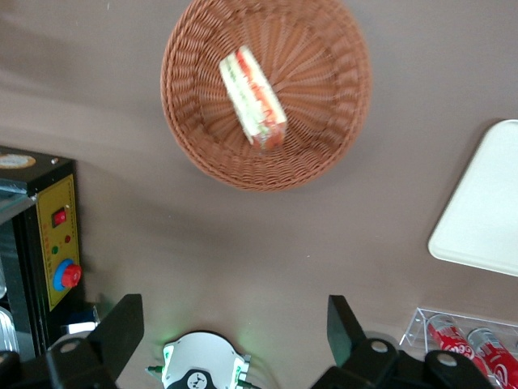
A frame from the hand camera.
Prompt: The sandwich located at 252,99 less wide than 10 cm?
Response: Yep

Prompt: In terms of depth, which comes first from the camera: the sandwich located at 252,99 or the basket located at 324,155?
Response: The sandwich

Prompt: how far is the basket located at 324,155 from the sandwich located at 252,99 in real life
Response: 14.8 cm

